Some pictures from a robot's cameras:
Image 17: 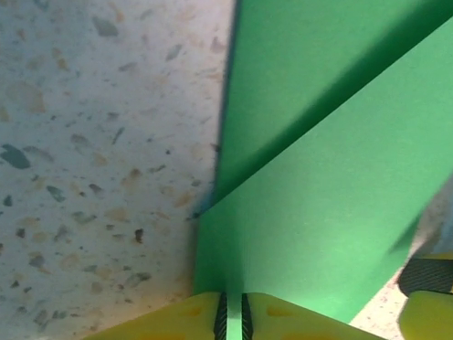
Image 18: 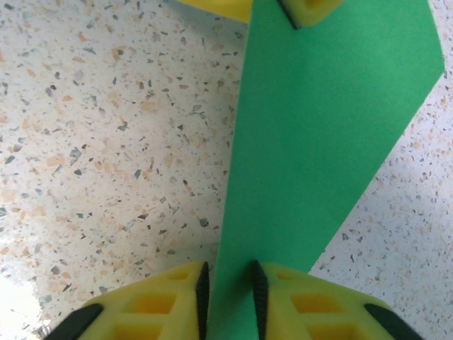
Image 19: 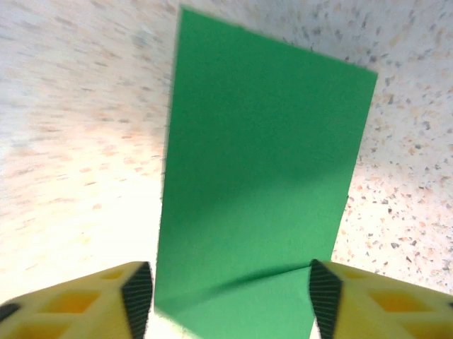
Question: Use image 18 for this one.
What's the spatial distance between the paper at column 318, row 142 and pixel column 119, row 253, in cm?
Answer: 9.2

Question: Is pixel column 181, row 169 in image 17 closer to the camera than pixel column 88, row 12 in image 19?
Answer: yes

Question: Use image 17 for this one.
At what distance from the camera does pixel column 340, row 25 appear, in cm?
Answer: 8.6

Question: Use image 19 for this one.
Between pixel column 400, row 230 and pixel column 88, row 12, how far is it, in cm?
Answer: 19.4

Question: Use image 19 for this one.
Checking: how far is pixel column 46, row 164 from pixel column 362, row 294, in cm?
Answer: 16.5

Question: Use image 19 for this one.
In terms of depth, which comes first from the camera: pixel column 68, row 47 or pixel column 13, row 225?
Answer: pixel column 68, row 47

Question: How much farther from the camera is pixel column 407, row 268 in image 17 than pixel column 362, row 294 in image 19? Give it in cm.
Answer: 8.5

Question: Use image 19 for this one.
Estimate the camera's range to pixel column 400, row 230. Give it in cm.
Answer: 14.8

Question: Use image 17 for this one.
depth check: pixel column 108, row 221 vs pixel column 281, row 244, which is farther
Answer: pixel column 281, row 244

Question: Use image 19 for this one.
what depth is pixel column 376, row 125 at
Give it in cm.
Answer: 13.5

